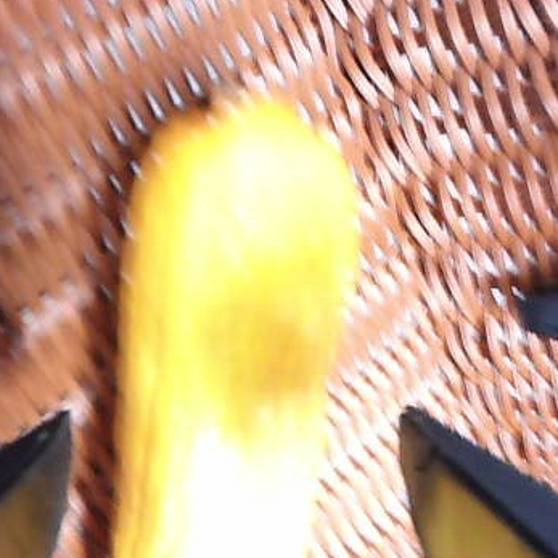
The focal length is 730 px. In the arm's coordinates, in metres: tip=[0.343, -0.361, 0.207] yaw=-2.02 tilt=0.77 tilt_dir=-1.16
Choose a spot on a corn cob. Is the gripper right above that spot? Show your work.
Corn cob: at (225, 383)
Going straight down, the gripper lands at: (117, 432)
Offset right in the image ≈ 0.018 m
Offset up in the image ≈ 0.011 m
Image right, in the arm's axes = (cos(yaw), sin(yaw)) = (cos(-2.02), sin(-2.02)) = (-0.434, -0.901)
Image up, in the arm's axes = (-sin(yaw), cos(yaw)) = (0.901, -0.434)
Move = offset right × image right + offset up × image up = 0.018 × (-0.434, -0.901) + 0.011 × (0.901, -0.434) = (0.002, -0.021) m
Goal = tip + move = (0.343, -0.361) + (0.002, -0.021) = (0.345, -0.382) m
Length of the move = √(0.002² + (-0.021)²) = 0.021 m
Lined up (within 0.02 m)? 0.021 ≥ 0.02, so no
